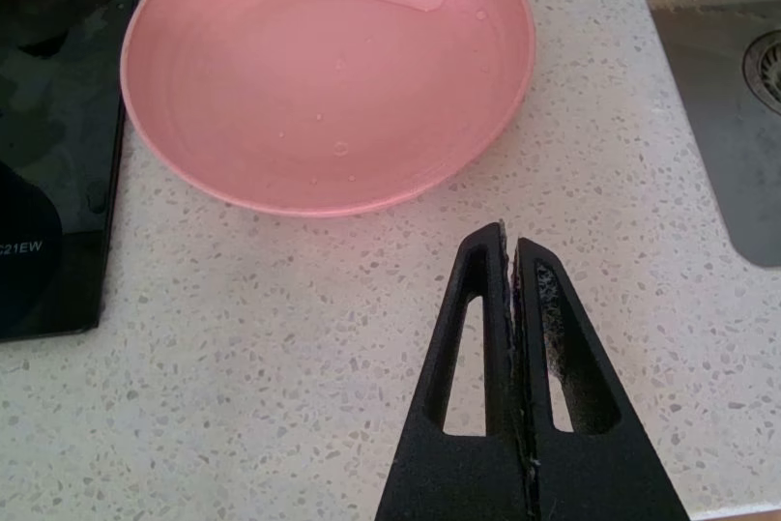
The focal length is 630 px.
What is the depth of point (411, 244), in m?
0.293
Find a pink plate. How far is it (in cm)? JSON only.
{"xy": [331, 41], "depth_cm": 35.3}
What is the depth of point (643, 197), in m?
0.305
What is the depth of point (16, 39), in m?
0.350
